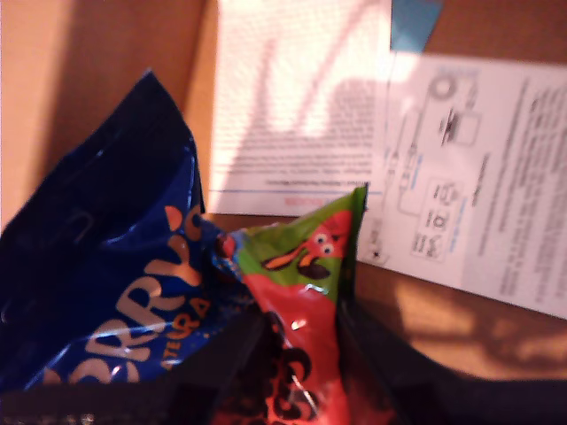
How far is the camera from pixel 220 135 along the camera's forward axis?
0.171 metres

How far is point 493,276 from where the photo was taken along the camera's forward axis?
0.133m

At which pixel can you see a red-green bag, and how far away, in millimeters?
(301, 293), 101 millimeters

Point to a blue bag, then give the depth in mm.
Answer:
(115, 283), 104 mm

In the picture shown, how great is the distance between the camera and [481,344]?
13.3 centimetres

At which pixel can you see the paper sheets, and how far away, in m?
[391, 150], 0.146 m

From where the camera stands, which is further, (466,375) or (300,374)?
(466,375)

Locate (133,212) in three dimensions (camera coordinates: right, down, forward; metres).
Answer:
(-0.041, -0.001, 0.106)

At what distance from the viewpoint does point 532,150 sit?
0.130m

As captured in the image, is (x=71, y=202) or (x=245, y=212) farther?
(x=245, y=212)

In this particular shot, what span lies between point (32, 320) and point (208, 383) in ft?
0.151

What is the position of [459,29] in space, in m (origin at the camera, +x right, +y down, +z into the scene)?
(0.060, -0.067, 0.143)

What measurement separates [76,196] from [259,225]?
0.080 metres

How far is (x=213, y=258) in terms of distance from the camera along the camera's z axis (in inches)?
4.58

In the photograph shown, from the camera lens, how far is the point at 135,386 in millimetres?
58

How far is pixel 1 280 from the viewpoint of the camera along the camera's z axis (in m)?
0.084

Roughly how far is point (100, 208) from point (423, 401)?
8.2 cm

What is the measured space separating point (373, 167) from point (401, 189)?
1.3cm

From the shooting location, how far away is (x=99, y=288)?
10.2cm
